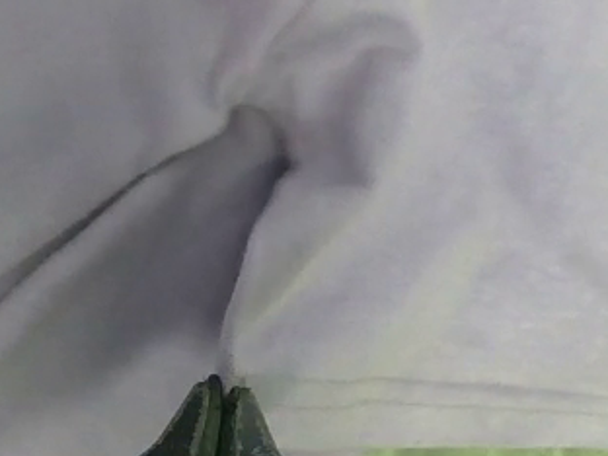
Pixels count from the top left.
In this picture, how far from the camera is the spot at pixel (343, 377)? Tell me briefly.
Looking through the camera, the spot at pixel (343, 377) is about 19.5 centimeters away.
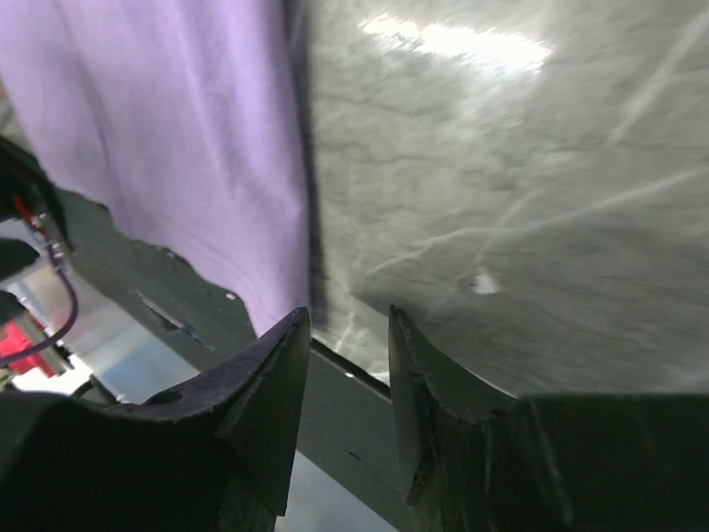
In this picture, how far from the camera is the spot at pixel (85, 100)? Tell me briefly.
Looking through the camera, the spot at pixel (85, 100) is about 19.9 centimeters away.
